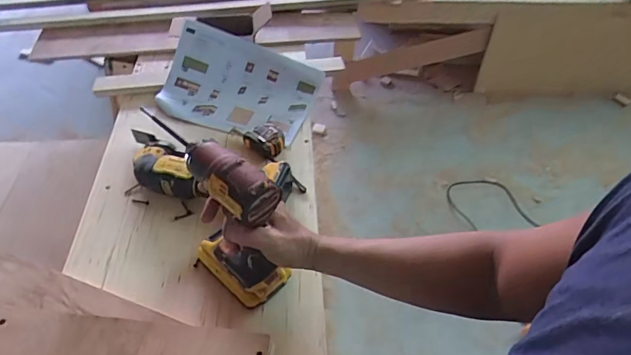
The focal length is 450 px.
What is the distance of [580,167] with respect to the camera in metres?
1.962

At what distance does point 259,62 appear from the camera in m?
0.932

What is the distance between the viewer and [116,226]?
0.713 meters

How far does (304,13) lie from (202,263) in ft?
2.453

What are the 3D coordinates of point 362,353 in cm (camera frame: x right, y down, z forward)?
(14.8, 54.9, 141.9)

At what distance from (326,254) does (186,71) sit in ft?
1.850

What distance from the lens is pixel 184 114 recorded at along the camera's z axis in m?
0.876

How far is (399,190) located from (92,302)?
4.870 feet

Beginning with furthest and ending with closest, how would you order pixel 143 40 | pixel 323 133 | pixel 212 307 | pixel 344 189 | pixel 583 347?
pixel 323 133
pixel 344 189
pixel 143 40
pixel 212 307
pixel 583 347

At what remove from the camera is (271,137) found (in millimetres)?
802

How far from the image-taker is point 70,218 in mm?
1871

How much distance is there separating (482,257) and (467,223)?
4.773ft

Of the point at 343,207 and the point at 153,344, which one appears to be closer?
the point at 153,344

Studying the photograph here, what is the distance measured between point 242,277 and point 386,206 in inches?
55.03

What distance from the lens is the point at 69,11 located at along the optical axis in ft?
3.486

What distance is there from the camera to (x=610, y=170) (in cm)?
194.8

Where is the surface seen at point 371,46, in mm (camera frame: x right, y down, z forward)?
(282, -663, 2299)

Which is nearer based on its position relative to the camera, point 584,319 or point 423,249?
point 584,319

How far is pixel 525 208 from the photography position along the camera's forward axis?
1901mm

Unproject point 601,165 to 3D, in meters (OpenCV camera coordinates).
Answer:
(1.230, -0.050, 1.954)

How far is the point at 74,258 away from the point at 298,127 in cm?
43.0

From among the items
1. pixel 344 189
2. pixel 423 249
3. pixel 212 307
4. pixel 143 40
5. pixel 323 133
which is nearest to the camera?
pixel 423 249

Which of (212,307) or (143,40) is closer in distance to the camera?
(212,307)
